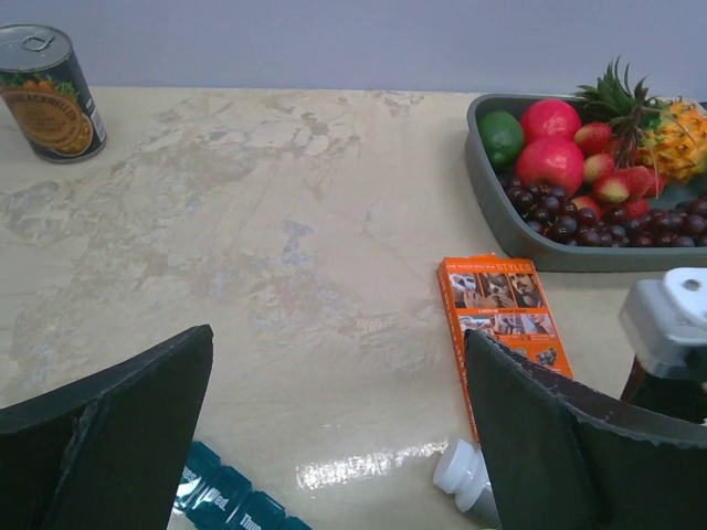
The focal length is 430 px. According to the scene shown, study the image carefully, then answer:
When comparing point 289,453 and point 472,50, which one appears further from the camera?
point 472,50

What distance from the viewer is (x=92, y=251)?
15.81 inches

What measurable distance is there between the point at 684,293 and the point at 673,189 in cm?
51.8

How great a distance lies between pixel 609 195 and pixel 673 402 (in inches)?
11.08

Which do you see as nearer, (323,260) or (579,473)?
(579,473)

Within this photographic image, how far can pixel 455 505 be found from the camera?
0.33m

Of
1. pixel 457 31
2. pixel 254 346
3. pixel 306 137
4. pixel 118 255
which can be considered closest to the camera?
pixel 254 346

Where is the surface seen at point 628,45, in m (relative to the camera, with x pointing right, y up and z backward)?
(0.411, 0.342, -0.654)

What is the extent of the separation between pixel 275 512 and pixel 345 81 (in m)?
0.53

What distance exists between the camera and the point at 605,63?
0.67m

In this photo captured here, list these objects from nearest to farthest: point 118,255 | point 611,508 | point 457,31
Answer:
point 611,508, point 118,255, point 457,31

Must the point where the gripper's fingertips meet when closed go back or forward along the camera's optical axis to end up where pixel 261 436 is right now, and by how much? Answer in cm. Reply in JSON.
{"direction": "forward", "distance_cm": 18.8}

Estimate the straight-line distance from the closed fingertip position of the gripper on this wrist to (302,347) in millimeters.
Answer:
244

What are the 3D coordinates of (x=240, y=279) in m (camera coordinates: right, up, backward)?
(-0.115, -0.011, -0.411)

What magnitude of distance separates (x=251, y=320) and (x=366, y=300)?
110 millimetres

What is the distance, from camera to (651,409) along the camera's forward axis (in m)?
0.28

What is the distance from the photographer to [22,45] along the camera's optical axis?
0.39 meters

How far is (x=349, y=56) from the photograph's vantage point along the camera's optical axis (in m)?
0.58

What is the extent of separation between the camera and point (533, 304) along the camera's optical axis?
421mm

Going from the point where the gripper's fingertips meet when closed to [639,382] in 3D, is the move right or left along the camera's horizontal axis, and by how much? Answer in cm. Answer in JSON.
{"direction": "right", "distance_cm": 18.5}

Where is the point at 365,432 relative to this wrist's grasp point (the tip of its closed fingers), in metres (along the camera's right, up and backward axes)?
(0.012, -0.110, -0.203)

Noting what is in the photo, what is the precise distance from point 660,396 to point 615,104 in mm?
414

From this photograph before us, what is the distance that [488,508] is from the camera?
0.969 feet

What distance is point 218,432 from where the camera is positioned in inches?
13.11

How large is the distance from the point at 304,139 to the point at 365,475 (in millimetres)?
388

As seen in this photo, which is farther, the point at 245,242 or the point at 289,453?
the point at 245,242

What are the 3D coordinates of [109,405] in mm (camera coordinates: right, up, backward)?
(-51, -28, -86)
